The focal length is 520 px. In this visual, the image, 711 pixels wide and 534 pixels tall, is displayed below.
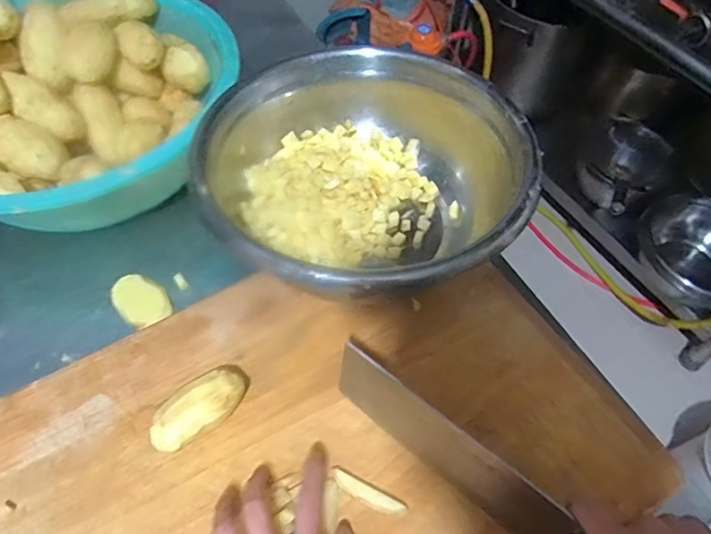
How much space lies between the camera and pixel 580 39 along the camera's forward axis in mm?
1408

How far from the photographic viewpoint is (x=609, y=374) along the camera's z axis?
1.58 m

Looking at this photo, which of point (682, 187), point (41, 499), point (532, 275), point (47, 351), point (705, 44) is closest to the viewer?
point (41, 499)

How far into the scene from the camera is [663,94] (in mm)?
1456

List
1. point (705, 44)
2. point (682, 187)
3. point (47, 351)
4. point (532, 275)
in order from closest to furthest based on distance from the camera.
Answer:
point (47, 351)
point (705, 44)
point (682, 187)
point (532, 275)

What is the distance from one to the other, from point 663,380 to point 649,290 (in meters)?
0.31

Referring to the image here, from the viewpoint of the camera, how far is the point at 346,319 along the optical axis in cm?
51.6

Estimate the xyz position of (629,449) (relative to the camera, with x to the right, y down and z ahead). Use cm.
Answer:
(24.2, 16.1, 45.5)

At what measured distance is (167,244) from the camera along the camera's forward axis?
0.60 m

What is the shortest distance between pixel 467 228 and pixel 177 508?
391 millimetres

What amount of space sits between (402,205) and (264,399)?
26.7 centimetres

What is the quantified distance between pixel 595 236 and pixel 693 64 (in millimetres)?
595

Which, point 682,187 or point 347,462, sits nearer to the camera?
point 347,462

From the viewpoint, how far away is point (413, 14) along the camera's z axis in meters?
1.34

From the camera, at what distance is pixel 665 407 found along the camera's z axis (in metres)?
1.51

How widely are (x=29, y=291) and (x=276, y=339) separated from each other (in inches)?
11.22

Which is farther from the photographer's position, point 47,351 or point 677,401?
point 677,401

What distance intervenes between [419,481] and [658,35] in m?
0.95

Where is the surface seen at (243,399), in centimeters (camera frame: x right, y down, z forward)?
(-10.3, 12.1, 47.3)

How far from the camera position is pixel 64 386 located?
471 millimetres

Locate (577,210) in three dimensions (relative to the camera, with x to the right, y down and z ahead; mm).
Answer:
(633, -163, 1476)

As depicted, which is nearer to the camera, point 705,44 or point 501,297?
point 501,297

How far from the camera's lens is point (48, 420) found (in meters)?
0.46
